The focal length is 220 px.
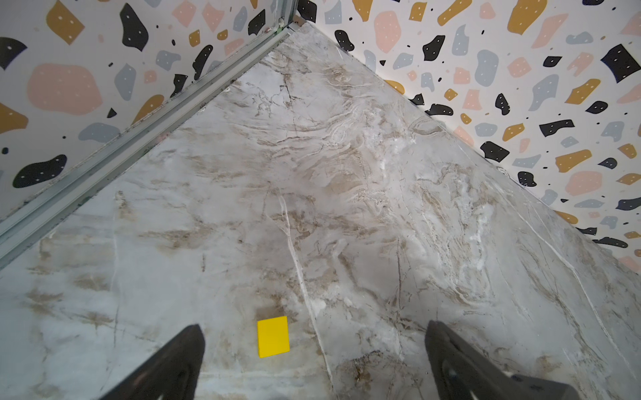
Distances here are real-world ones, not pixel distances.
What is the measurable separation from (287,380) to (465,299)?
10.72 inches

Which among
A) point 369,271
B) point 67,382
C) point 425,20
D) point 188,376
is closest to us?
point 188,376

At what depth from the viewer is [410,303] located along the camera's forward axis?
0.30 m

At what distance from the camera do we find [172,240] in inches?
9.36

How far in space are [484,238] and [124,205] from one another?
52.0cm

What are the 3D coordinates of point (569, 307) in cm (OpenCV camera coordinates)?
(44.8, 16.0, 40.0)

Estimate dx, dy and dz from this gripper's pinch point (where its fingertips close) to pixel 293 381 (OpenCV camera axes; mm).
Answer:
(-22, 111, 133)

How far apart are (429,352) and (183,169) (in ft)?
0.94

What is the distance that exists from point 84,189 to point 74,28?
0.14 m

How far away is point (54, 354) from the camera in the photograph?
0.597 ft

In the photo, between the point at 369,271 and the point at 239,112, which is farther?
the point at 239,112

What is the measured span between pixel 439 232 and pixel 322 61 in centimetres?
35.6

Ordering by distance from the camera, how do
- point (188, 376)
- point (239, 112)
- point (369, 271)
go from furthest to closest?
1. point (239, 112)
2. point (369, 271)
3. point (188, 376)

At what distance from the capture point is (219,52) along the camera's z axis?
388mm

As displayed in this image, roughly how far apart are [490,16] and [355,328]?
0.49 meters

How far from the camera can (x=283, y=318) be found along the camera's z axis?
0.23 metres

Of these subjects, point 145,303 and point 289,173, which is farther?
point 289,173

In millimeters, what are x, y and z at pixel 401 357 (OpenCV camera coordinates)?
(102, 165, 271)

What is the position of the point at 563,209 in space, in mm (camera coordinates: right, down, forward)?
(572, -3, 523)

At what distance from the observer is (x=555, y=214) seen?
495mm

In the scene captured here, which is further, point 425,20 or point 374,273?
point 425,20

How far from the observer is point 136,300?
21.1 centimetres

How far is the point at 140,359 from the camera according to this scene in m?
0.20

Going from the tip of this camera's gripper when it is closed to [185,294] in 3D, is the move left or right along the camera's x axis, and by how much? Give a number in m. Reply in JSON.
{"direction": "left", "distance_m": 0.129}

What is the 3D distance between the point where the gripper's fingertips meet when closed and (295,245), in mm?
187

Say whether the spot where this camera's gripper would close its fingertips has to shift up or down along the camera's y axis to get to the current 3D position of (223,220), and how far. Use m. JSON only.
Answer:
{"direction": "up", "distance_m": 0.040}

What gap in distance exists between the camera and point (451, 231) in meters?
0.37
